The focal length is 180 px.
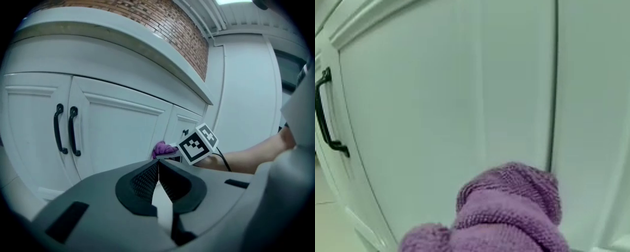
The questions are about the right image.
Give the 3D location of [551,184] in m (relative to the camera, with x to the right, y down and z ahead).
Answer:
(0.036, 0.026, 0.074)

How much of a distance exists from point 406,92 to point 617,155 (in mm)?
130

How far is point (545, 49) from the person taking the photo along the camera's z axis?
0.06 m

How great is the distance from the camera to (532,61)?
0.224ft

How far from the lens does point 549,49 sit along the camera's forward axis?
63 millimetres

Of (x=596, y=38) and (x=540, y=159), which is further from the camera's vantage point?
(x=540, y=159)

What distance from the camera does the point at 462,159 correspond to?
0.11m

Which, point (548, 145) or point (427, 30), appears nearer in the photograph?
point (548, 145)

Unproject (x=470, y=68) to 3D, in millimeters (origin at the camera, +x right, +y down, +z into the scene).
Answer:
(-1, -28, 90)

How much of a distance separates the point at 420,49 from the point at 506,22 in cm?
6.0

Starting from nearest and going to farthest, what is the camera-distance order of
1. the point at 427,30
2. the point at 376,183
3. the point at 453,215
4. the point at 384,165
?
the point at 427,30, the point at 453,215, the point at 384,165, the point at 376,183

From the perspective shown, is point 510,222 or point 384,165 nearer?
point 510,222

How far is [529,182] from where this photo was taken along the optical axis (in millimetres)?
86

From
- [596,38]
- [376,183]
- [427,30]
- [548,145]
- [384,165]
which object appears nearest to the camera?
[596,38]

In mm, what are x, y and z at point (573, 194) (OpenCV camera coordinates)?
(45, 30, 68)

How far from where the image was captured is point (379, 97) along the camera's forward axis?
0.504 feet

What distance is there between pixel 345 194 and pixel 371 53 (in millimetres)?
382

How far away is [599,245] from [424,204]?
14.6cm

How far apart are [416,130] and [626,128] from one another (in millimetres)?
125

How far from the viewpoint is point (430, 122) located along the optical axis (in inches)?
4.76

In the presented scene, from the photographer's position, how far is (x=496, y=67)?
3.12 inches

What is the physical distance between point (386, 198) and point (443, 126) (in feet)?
0.53

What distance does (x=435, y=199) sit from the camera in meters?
0.14
